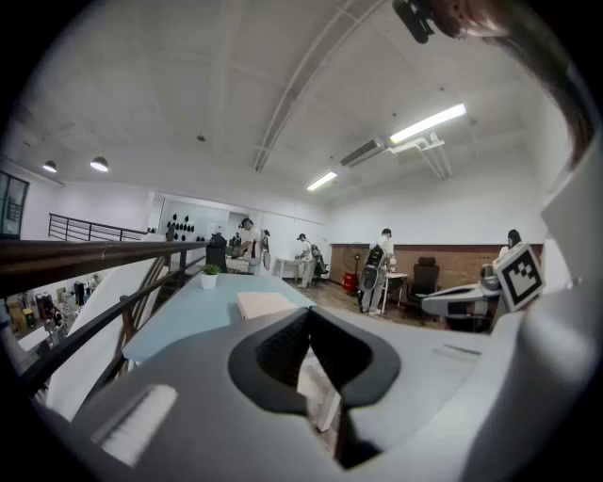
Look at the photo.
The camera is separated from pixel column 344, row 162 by 2.509 m.
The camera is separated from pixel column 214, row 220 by 4.988 m.
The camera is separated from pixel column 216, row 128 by 2.489 m.
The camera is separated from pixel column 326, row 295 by 3.364 m.
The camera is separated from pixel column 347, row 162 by 2.454 m.
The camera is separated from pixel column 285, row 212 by 4.517 m.
